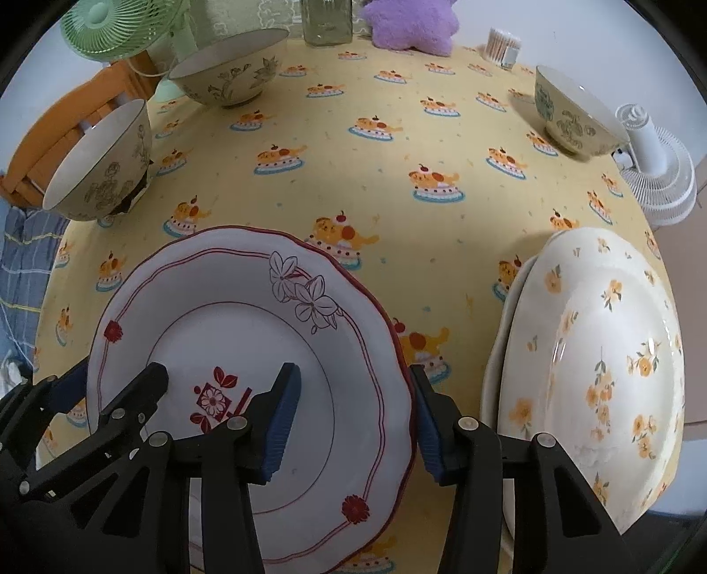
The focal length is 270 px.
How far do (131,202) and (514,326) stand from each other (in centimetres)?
28.3

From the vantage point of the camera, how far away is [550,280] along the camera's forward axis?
0.100 meters

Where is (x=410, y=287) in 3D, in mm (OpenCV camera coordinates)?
(32, -8, 144)

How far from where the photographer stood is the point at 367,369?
0.104 meters

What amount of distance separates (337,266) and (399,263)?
1.90 inches

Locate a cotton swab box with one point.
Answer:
(504,44)

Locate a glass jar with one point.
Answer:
[327, 22]

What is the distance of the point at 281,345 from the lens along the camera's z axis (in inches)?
4.96

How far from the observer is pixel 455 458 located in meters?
0.065

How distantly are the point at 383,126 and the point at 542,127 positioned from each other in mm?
201

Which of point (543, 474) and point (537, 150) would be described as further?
point (537, 150)

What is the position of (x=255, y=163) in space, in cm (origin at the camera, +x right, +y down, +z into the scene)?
(-7.2, -10.5, 17.7)

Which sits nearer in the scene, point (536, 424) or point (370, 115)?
point (536, 424)

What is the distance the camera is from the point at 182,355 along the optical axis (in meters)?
0.124

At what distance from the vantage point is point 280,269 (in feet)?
0.389

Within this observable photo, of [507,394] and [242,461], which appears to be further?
[507,394]

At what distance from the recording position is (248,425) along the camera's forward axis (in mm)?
73

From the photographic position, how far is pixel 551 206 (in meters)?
0.164

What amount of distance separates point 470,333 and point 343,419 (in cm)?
7.9
